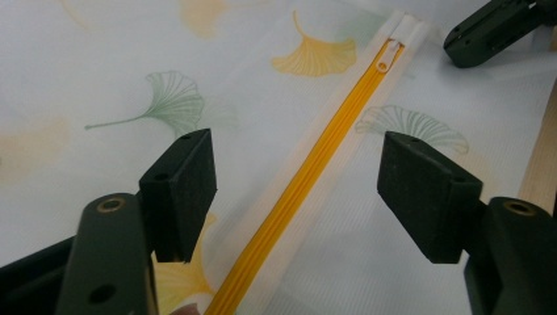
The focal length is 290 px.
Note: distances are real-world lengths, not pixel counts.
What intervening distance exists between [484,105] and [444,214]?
13.0cm

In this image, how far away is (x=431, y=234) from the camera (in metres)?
0.08

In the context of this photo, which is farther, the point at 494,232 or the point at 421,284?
the point at 421,284

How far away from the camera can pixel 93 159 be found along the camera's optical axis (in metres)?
0.14

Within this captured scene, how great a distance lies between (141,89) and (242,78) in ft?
0.19

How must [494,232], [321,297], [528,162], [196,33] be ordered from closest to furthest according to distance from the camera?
[494,232] < [321,297] < [528,162] < [196,33]

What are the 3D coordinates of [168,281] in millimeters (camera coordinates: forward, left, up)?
(120, 46, -52)

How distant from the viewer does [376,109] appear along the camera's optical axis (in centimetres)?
16.0

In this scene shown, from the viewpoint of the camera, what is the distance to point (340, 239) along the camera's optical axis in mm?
130

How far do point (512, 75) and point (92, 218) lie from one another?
0.23m

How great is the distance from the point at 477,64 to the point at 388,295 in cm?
14.9

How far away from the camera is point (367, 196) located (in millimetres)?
139

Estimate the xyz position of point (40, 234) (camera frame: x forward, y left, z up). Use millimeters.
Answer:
(126, 106, -34)

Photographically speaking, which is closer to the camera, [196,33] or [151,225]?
[151,225]

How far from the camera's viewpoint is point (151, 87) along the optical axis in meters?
0.16

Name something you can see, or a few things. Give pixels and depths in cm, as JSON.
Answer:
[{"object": "orange zipper", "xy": [309, 177], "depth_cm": 14.2}]

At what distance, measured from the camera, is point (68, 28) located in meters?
0.18

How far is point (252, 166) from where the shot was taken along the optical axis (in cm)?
14.3
